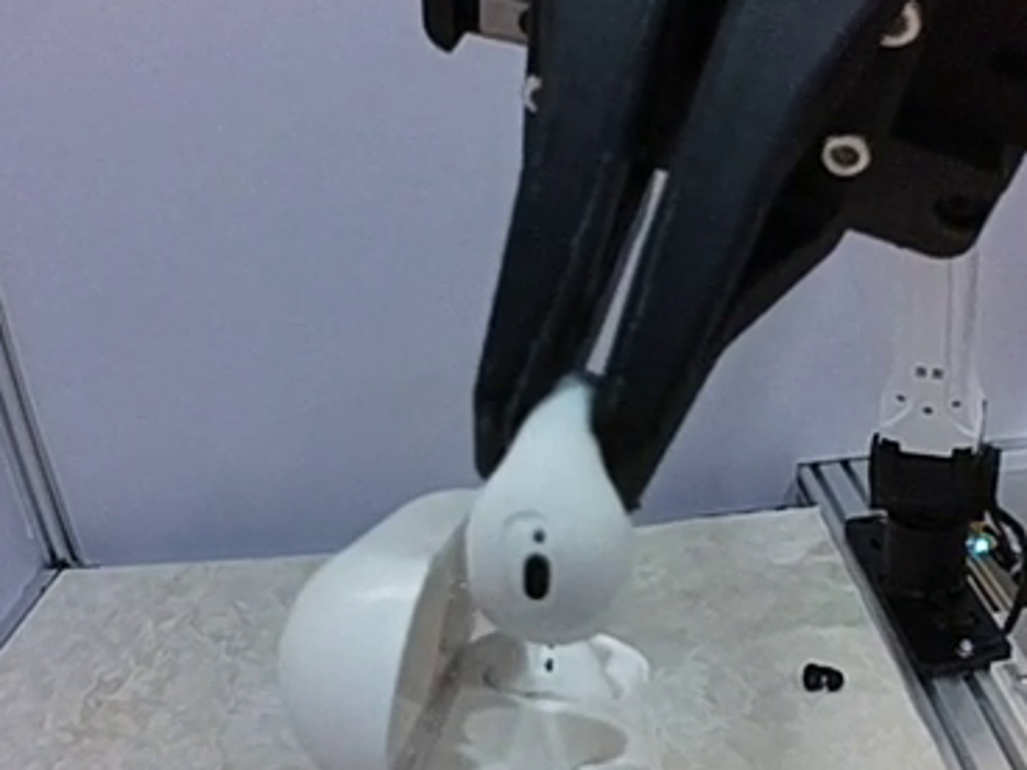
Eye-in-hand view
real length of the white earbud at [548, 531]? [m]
0.019 m
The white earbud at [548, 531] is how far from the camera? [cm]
6.8 cm
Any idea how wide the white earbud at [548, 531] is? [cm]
1.1 cm
